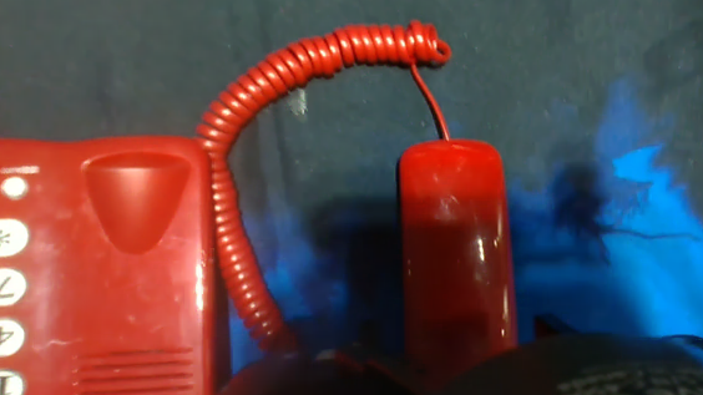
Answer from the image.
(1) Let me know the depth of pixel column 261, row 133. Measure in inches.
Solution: 10.1 inches
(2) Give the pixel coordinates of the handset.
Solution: column 454, row 257
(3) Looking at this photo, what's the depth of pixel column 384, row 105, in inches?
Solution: 10.2 inches
